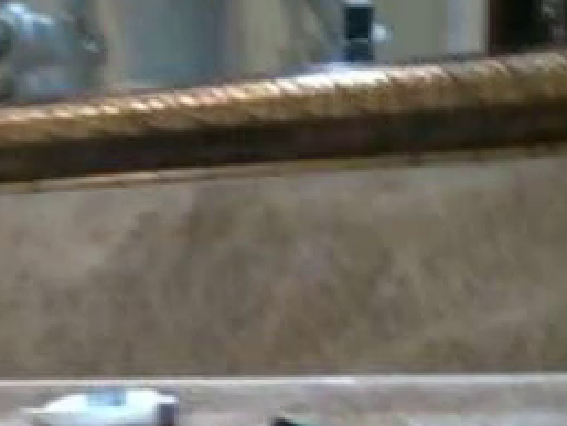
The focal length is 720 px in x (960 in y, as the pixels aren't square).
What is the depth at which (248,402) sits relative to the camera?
534mm

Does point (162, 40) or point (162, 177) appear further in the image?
point (162, 40)

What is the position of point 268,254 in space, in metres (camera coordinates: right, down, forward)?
(-0.013, 0.025, 0.555)

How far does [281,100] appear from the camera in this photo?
53.0cm

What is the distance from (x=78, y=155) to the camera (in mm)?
558

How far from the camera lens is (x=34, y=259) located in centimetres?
57.6

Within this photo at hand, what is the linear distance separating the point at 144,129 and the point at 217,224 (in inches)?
3.05

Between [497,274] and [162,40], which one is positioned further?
[162,40]

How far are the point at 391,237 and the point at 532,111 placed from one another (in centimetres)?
11.3

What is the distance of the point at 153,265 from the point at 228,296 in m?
0.063

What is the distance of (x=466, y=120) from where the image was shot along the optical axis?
52.6 cm

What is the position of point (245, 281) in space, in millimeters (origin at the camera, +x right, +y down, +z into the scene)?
(-30, 40, 560)

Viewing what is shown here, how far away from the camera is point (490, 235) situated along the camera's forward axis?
0.536m

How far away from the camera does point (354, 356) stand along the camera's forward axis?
55.6cm

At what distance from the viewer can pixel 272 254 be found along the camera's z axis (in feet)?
1.820

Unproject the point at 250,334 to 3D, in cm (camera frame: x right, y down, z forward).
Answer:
(-2.7, 7.2, 56.3)

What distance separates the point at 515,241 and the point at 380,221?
9.4 centimetres

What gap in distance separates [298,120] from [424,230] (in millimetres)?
110

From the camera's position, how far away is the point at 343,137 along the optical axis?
53.6 cm

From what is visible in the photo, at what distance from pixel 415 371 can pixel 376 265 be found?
6.8 cm
